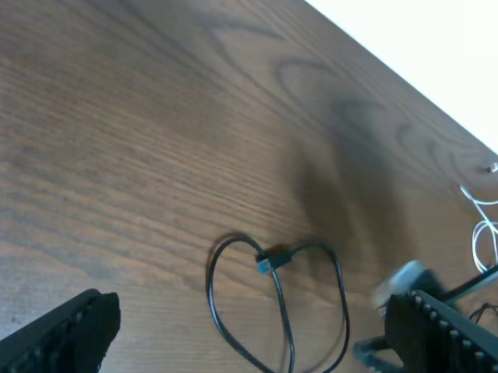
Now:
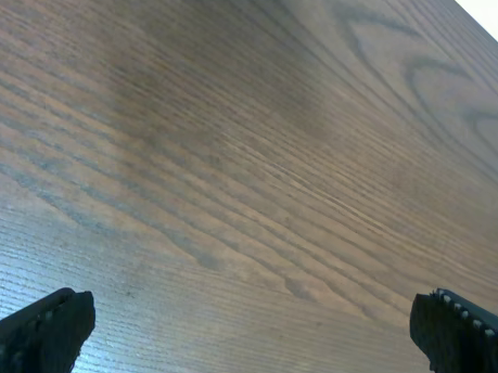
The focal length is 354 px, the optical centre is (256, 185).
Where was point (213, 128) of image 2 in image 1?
[85, 142]
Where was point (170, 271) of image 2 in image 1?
[59, 289]
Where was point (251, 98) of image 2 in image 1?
[122, 109]
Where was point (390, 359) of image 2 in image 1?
[296, 332]
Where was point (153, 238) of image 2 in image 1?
[34, 258]
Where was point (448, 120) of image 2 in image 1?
[319, 111]
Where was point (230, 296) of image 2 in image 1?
[128, 302]
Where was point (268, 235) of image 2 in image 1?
[159, 238]
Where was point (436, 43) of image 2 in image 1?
[298, 43]
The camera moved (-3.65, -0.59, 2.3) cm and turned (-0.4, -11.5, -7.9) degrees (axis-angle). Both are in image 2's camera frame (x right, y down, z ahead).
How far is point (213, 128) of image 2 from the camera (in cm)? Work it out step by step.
Same point in image 1: (85, 142)
Lens distortion: small
With the camera's turn undone = (85, 142) rotated by (0.4, 11.5, 7.9) degrees = (173, 126)
Disparity in x = 173 − 213 = -40 px
Pixels from centre = 173 − 256 = -83 px
Depth = (focal length × move right − pixels from centre × move ahead) / disparity = (354 × (-3.65) − (-83) × 2.3) / (-40) = (-1292.1 − (-190.9)) / (-40) = -1101.2 / (-40) = 27.5 cm
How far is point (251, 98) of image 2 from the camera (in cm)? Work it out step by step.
Same point in image 1: (122, 109)
Lens distortion: small
With the camera's turn undone = (122, 109) rotated by (0.4, 11.5, 7.9) degrees = (209, 98)
Disparity in x = 209 − 251 = -42 px
Pixels from centre = 209 − 256 = -47 px
Depth = (focal length × move right − pixels from centre × move ahead) / disparity = (354 × (-3.65) − (-47) × 2.3) / (-42) = (-1292.1 − (-108.1)) / (-42) = -1184 / (-42) = 28.2 cm
